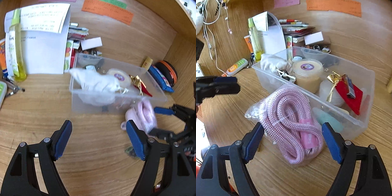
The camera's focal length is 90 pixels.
What is the direct line distance between the bench located at column 42, row 108 and the spot at column 36, row 73?
5.9 inches.
Which is nearer in depth, the spot at column 29, row 88 or the spot at column 115, row 147?
The spot at column 115, row 147.
ok so the spot at column 64, row 79 and the bench located at column 42, row 108, which one is further away from the camera in this shot
The spot at column 64, row 79.
